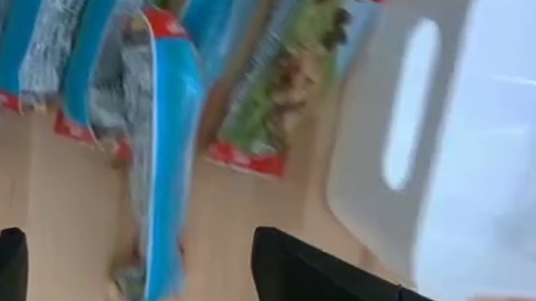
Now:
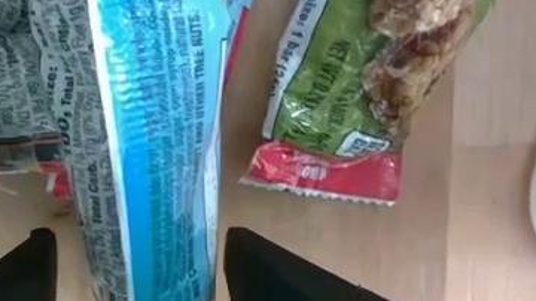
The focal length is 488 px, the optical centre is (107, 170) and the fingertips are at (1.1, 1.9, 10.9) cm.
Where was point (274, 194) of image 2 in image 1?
[222, 168]
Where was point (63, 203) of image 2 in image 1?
[120, 160]
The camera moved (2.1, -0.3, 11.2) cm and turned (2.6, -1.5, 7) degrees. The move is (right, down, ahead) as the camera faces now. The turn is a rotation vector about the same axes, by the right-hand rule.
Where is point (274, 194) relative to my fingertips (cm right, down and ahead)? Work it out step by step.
In image 1: (222, 168)
Lens distortion: small
With the camera's turn undone = (222, 168) rotated by (-2.6, 1.5, -7) degrees = (236, 175)
Shift in x = 236 − 274 = -38 px
Pixels from centre = 236 − 107 = 129 px
Depth = (focal length × move right − pixels from centre × move ahead) ÷ shift = (488 × 2.1 − 129 × 11.2) ÷ (-38) = (1024.8 − 1444.8) ÷ (-38) = -420 ÷ (-38) = 11.1 cm
Right of the camera = (x − centre x) × depth ÷ focal length = (274 − 107) × 11.1 ÷ 488 = 3.8 cm
Down from the camera = (y − centre y) × depth ÷ focal length = (194 − 170) × 11.1 ÷ 488 = 0.5 cm
From the fingertips = (right, down, depth) − fingertips = (3.8, 0.5, 11.1) − (1.1, 1.9, 10.9) = (2.7, -1.4, 0.2) cm
If I closed now, would that point be between the fingertips? maybe
